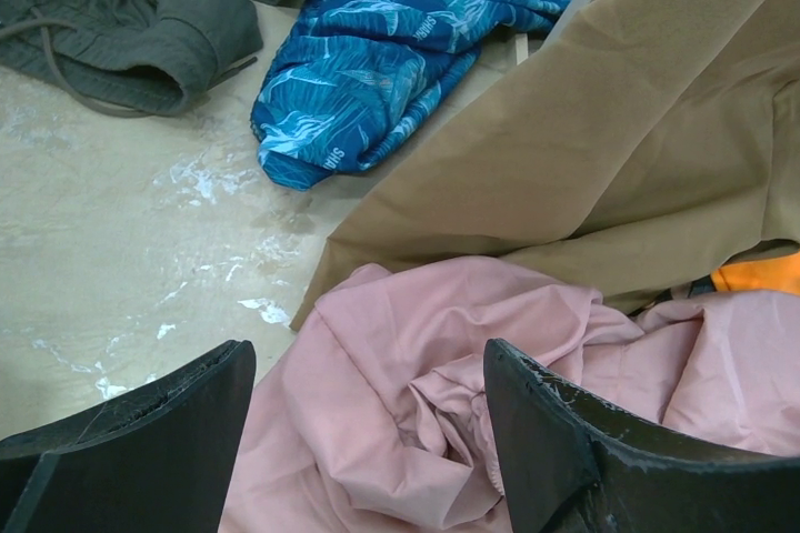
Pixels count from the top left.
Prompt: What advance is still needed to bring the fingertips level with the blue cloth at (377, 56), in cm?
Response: 27.5

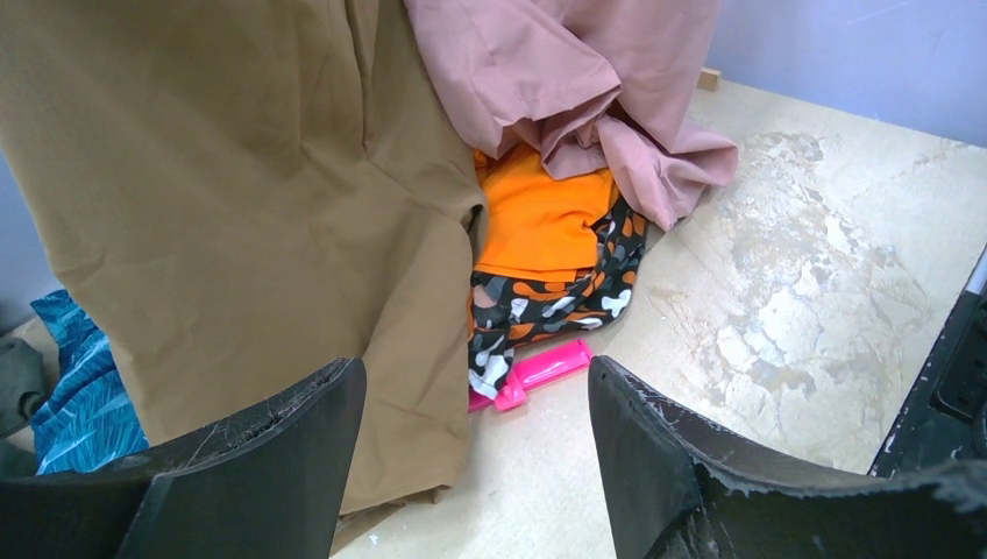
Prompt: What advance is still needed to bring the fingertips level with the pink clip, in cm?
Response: 15.2

